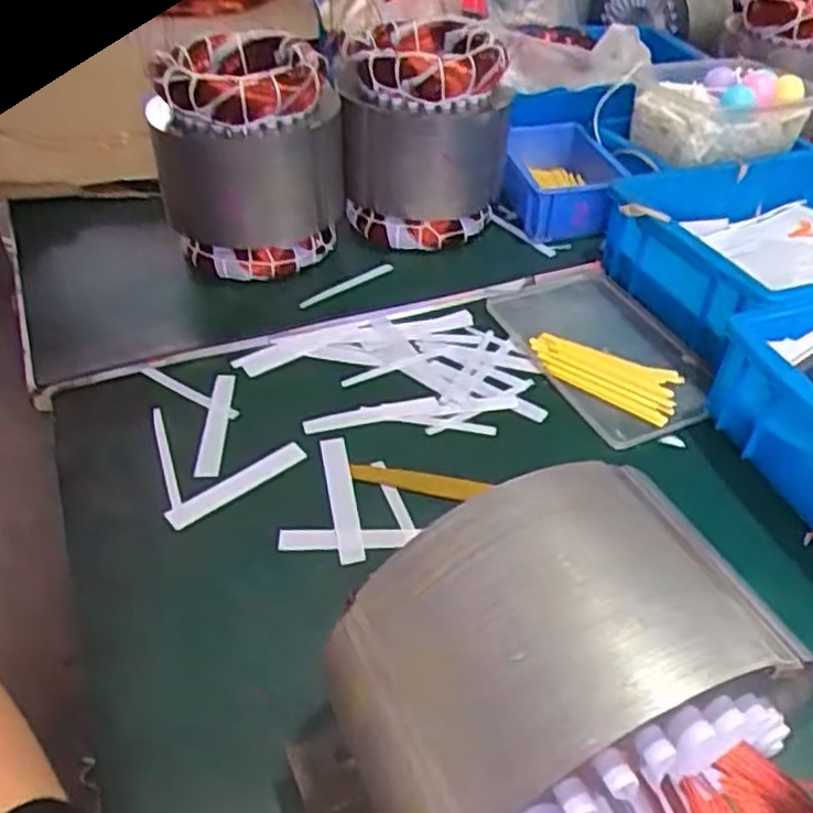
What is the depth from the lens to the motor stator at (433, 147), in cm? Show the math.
Edges: (422, 19), (422, 251)
True size parallel to the image plane ≈ 21.2 cm
Size in the image = 251 - 19 = 232 px
Focal length ≈ 790 px
Depth = focal length · true size / size in the image = 790 · 21.2 / 232 = 72.2 cm
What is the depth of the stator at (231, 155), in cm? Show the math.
Edges: (247, 31), (246, 282)
True size parallel to the image plane ≈ 20.8 cm
Size in the image = √((247 - 246)² + (282 - 31)²) = 251 px
Depth = focal length · true size / size in the image = 790 · 20.8 / 251 = 65.5 cm
